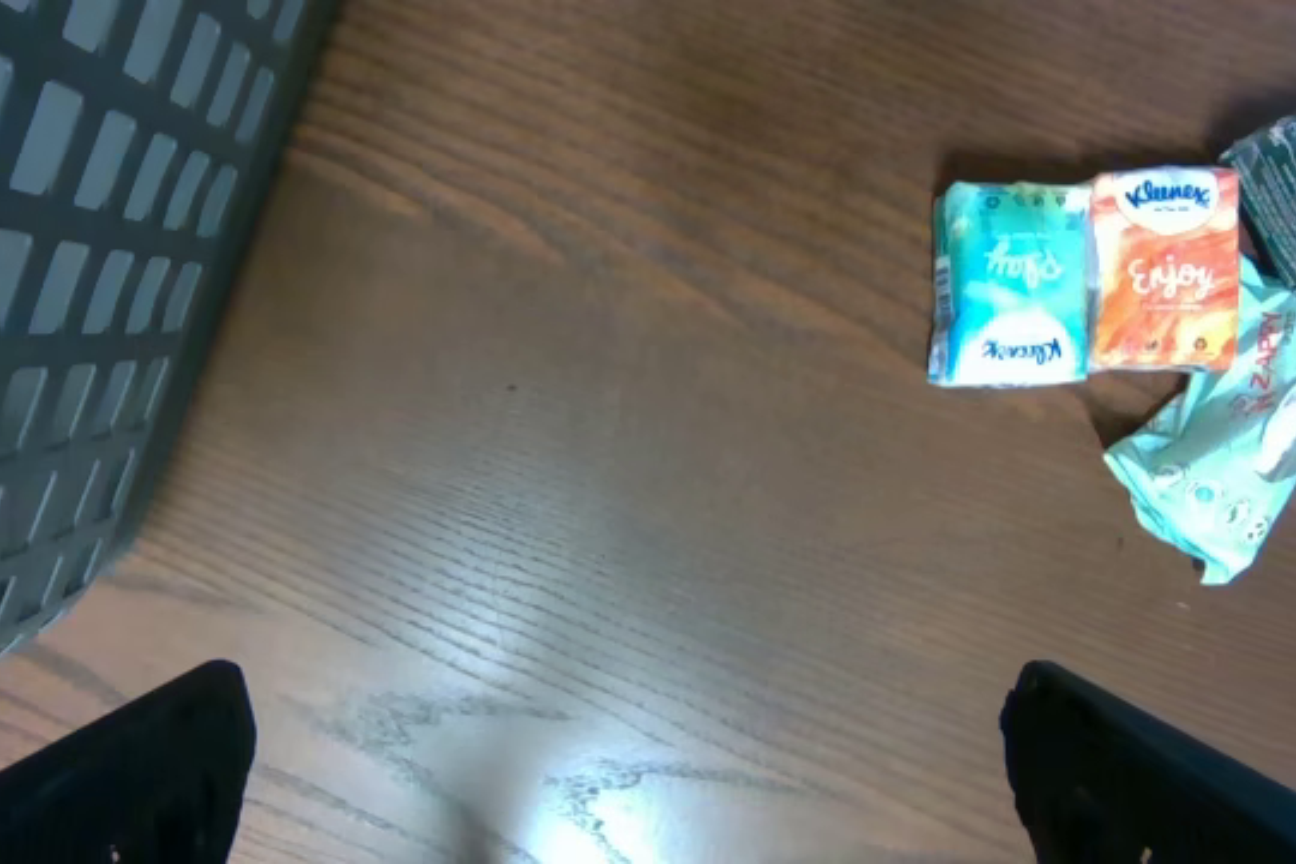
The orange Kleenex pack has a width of 0.053 meters.
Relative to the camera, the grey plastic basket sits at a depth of 0.183 meters.
